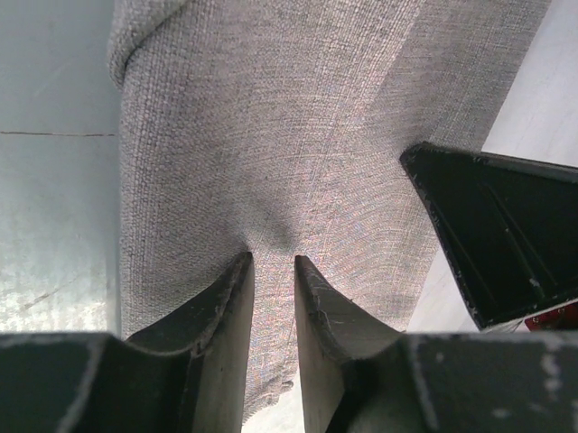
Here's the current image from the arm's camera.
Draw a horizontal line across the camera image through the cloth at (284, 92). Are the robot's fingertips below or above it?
below
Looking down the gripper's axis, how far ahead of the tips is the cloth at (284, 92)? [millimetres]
around 19 mm
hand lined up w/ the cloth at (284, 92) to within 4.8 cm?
no
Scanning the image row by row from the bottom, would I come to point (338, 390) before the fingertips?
yes
